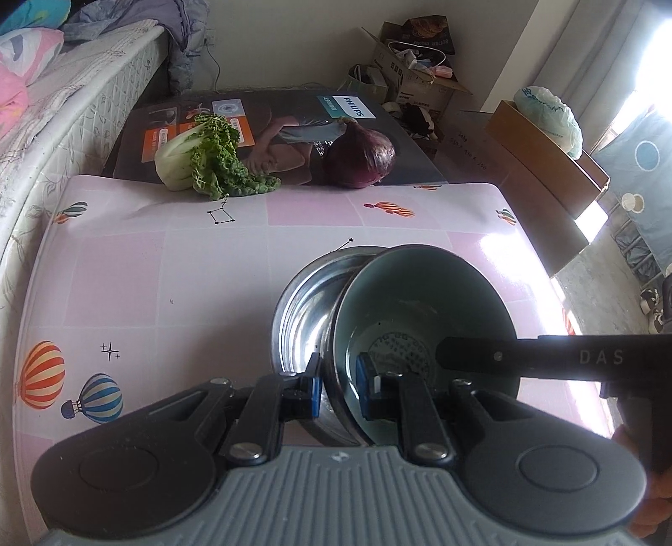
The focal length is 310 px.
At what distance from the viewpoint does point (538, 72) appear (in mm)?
922

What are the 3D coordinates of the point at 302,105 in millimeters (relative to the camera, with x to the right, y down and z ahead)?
(-73, -362, 548)

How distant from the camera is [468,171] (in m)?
0.892

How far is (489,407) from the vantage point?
3.02 inches

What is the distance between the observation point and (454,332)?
0.182 metres

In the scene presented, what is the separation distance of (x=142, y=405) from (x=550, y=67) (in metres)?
1.625

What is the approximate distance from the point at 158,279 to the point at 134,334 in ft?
0.179

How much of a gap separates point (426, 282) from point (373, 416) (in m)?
0.103

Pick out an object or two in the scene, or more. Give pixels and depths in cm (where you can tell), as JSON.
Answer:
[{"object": "pink table", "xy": [168, 273], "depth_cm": 25.1}, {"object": "green cabbage", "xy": [206, 158], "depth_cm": 32.8}, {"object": "bed", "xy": [63, 118]}, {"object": "red onion", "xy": [361, 158], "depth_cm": 38.5}, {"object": "pale blue ceramic bowl", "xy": [424, 319], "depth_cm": 18.5}, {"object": "steel bowl", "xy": [307, 303], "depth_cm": 22.0}]

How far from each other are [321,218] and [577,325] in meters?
1.277

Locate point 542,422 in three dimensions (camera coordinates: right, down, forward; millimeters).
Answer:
(51, 34, 61)

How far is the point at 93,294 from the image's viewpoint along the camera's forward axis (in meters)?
0.221

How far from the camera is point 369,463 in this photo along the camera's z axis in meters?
0.056

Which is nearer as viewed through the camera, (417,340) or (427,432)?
(427,432)

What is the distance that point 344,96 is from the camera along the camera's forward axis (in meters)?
0.607

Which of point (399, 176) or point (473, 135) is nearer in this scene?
point (399, 176)

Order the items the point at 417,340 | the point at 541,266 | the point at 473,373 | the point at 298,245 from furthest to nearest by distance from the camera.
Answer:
the point at 541,266 > the point at 298,245 > the point at 417,340 > the point at 473,373

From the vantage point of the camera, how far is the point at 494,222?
40.0 cm
